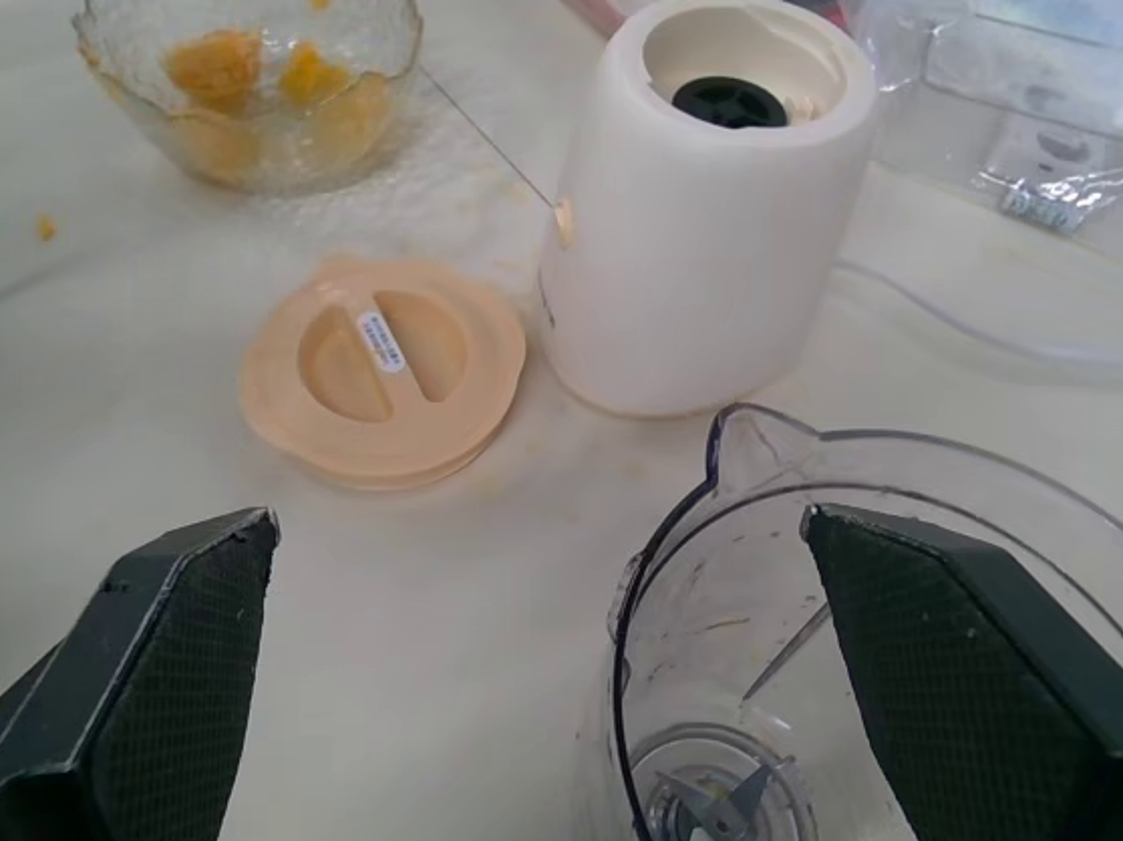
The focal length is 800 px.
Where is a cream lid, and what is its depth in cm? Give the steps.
Pixel: (383, 371)
Edge pixels: (274, 315), (497, 426)
Apparent span = √((497 − 274)² + (426 − 315)²) = 249 px
True span ≈ 12.0 cm
Depth = focal length × true span / apparent span = 800 × 12.0 / 249 = 38.6 cm
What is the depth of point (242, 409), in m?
0.38
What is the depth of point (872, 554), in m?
0.09
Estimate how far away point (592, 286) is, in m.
0.34
